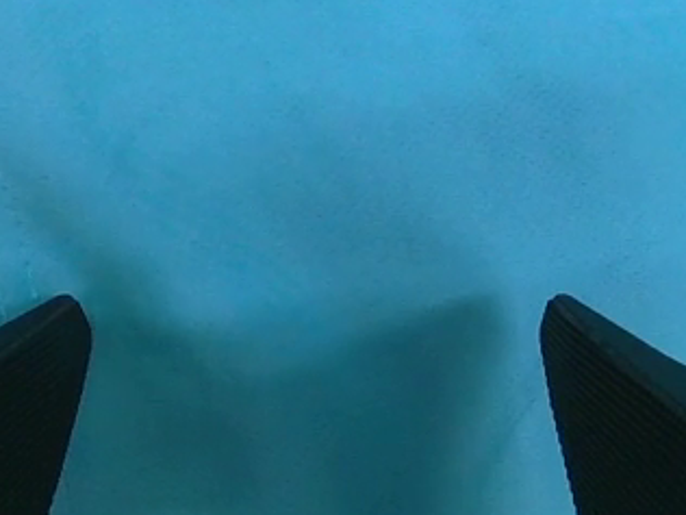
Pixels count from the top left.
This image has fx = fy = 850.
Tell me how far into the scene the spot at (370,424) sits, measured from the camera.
16.3 cm or so.
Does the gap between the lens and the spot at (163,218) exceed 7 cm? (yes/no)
yes
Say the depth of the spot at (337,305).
It's roughly 16.1 cm from the lens.
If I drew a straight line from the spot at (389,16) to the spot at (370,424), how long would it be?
I get 7.8 cm.
